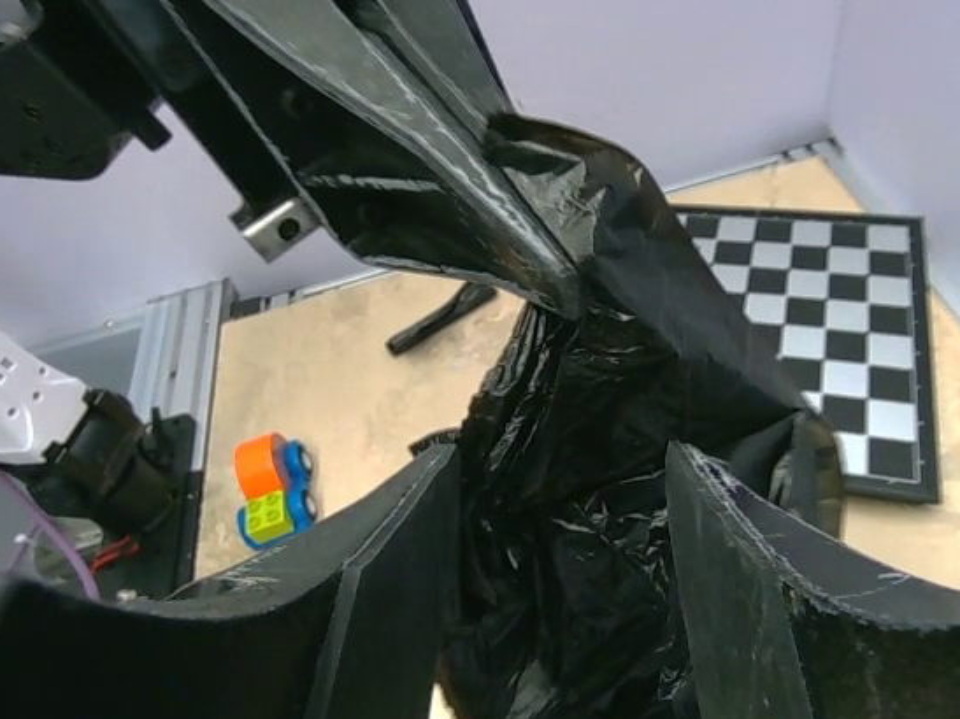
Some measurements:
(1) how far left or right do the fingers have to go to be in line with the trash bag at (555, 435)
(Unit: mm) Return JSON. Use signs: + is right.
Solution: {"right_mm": -1}
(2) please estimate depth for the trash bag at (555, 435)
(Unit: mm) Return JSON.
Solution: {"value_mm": 144}
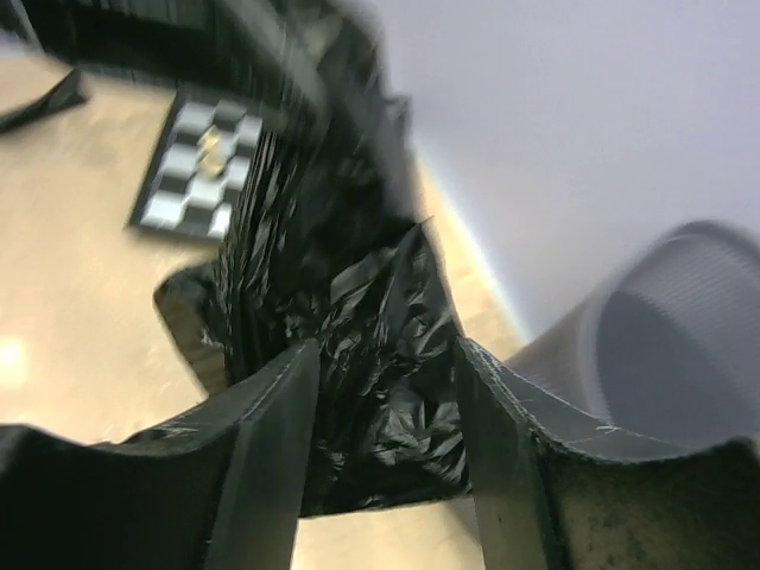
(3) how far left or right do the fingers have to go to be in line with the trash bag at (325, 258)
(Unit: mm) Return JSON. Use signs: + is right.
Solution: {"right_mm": -17}
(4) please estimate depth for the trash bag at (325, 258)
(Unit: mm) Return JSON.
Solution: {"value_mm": 135}
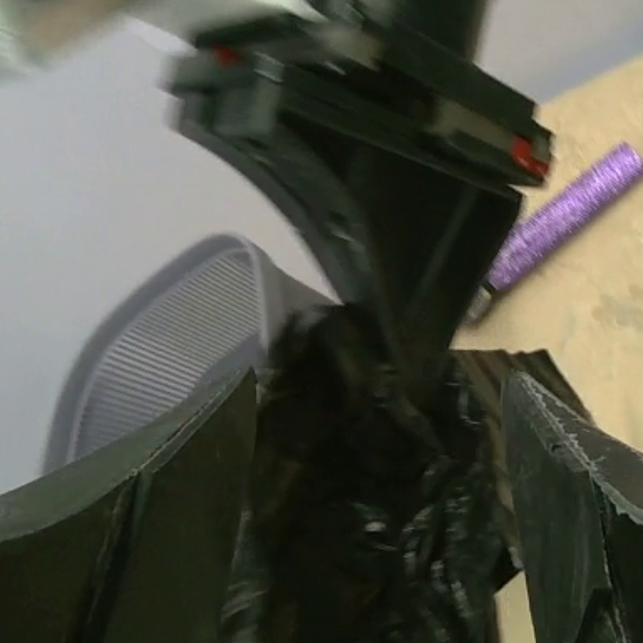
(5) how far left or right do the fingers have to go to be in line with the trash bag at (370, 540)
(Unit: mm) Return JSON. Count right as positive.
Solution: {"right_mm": -3}
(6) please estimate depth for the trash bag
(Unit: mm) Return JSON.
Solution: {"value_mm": 180}
